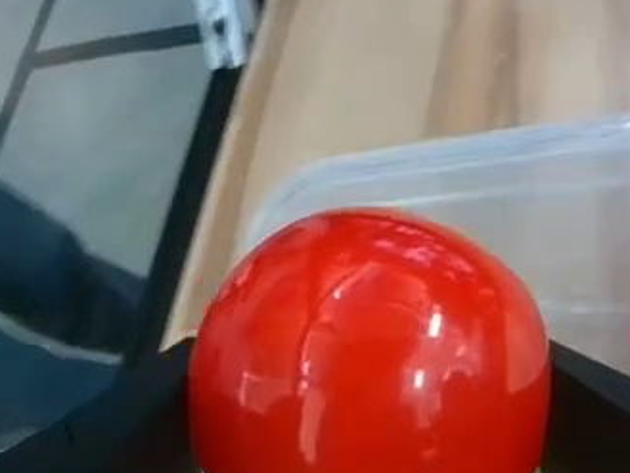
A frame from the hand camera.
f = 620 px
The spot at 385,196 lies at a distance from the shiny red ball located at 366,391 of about 5.6 inches.
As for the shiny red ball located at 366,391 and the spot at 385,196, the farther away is the spot at 385,196.
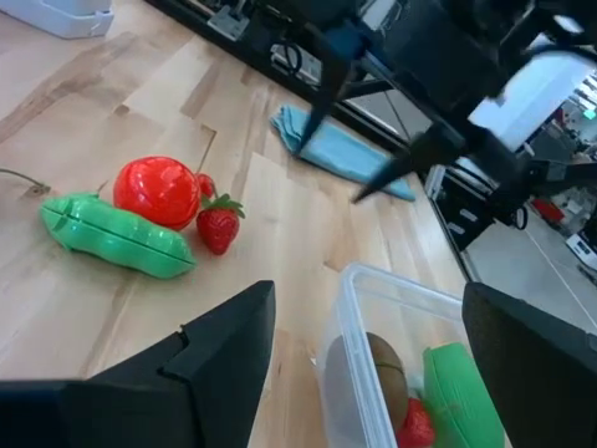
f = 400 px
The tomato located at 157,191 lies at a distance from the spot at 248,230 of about 4.4 inches.
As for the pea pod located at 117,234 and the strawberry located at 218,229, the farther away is the strawberry.
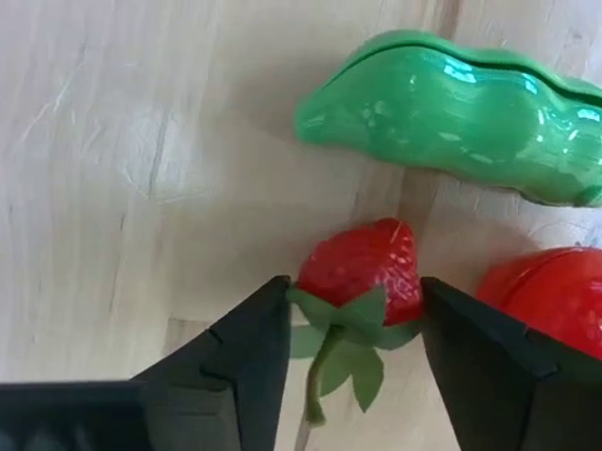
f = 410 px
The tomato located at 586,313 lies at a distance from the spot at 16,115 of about 5.6 inches.
